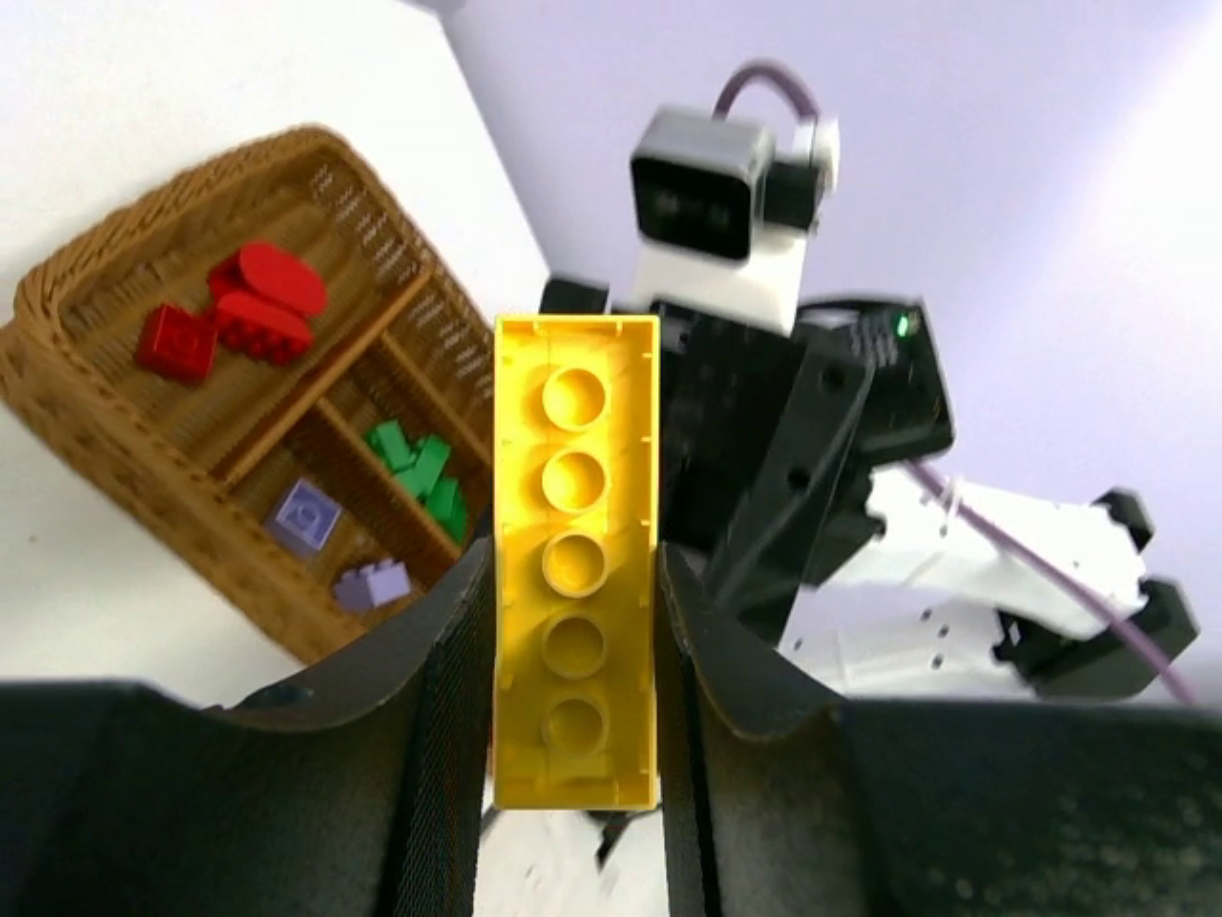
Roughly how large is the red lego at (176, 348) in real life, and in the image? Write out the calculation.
Physical span: about 3.6 cm
Opposite edges: (168, 375), (188, 313)
Span in pixels = sqrt((188 - 168)^2 + (375 - 313)^2) = 65 px
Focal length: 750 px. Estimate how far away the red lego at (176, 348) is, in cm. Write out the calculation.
Depth = focal length * physical span / span in pixels = 750 * 3.6 / 65 = 41.5 cm
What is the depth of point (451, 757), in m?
0.095
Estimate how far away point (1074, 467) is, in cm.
73.6
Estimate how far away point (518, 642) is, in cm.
14.1
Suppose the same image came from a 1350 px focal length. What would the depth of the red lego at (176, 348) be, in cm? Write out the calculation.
Depth = focal length * physical span / span in pixels = 1350 * 3.6 / 65 = 74.8 cm
